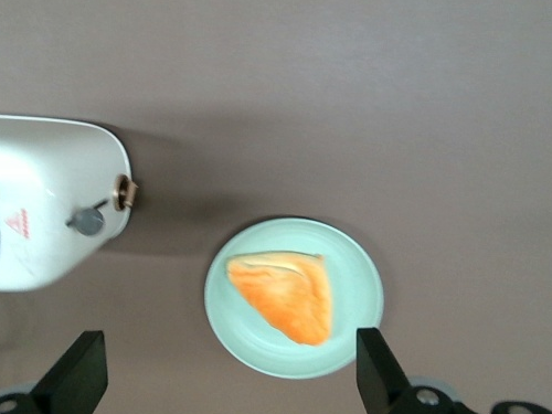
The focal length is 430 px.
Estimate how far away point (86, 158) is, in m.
0.390
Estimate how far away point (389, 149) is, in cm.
46.4
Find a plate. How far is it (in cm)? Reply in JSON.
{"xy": [346, 330], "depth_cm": 50.0}
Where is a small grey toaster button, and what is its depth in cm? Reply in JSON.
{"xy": [86, 222], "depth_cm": 34.7}
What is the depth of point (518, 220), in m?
0.472
